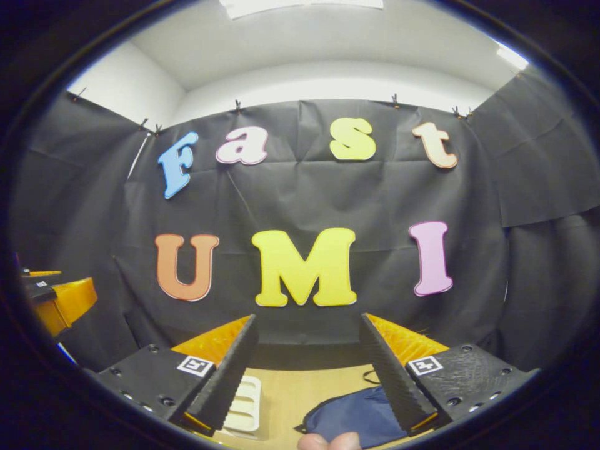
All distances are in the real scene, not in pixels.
- spatial distance the spot at pixel (422, 259) to the spot at pixel (274, 333): 0.659 meters.
- spatial distance the spot at pixel (254, 107) to the spot at pixel (270, 162): 0.426 meters.
- spatial distance the spot at pixel (346, 122) to the spot at pixel (338, 134): 0.098 meters.
- which farther the spot at pixel (270, 162) or the spot at pixel (274, 333): The spot at pixel (270, 162).
